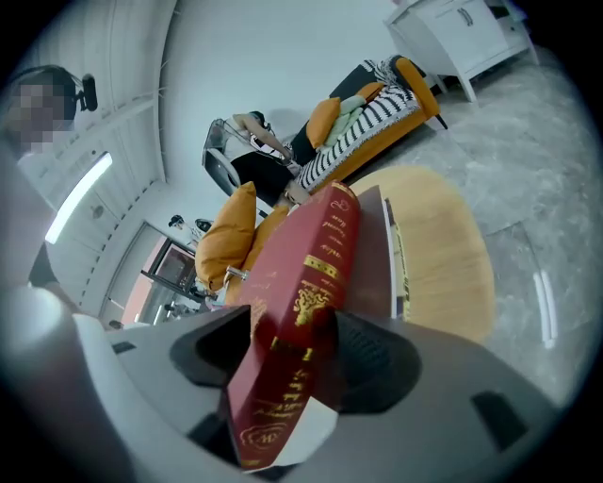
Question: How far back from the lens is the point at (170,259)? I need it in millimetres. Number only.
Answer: 2415

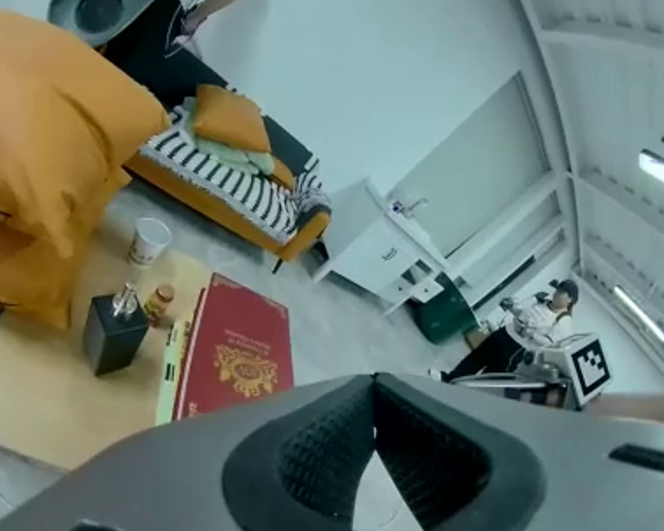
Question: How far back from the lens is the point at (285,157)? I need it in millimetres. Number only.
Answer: 1717

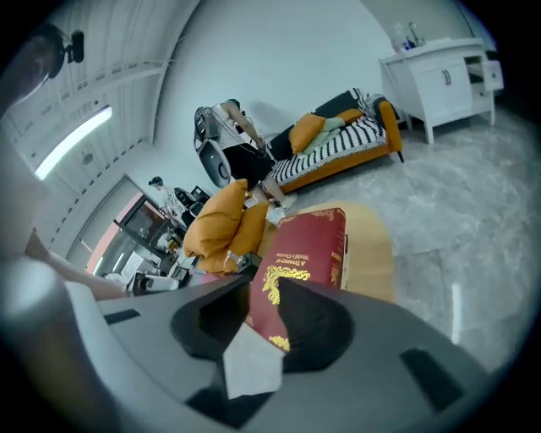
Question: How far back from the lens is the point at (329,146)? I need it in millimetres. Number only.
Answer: 947

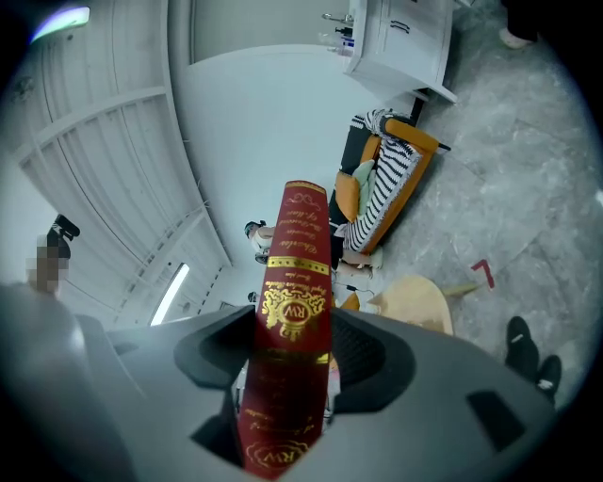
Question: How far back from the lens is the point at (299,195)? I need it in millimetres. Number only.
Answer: 112

